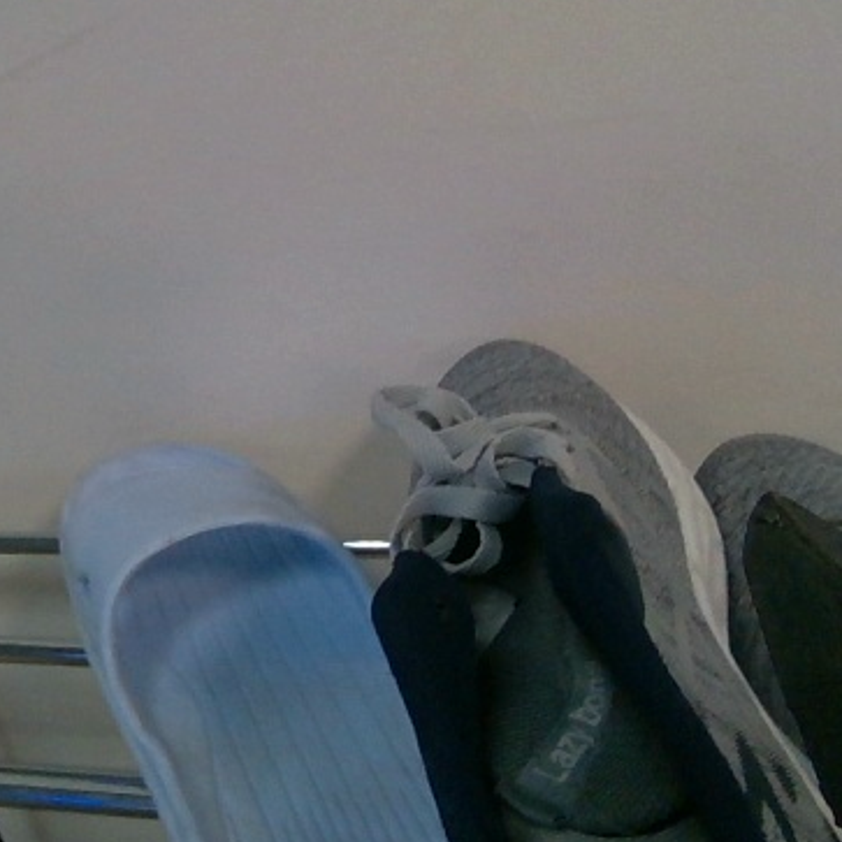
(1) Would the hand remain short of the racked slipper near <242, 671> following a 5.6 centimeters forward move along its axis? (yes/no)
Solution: Yes
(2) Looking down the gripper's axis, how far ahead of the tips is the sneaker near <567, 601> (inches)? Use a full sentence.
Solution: The fingertips would come level with the sneaker near <567, 601> after a forward move of 2.0 inches.
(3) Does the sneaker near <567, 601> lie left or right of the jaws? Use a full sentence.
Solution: Measured against the claw, the sneaker near <567, 601> lies right.
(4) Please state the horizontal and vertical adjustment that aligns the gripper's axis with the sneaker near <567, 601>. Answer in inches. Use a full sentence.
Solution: Aligning the claw with the sneaker near <567, 601> in the tool frame takes 1.8 inches to the right and 2.7 inches down.
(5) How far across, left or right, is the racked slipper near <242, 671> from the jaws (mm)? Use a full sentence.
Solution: The side-to-side move that centers the gripper on the racked slipper near <242, 671> is 24 millimeters to the left.
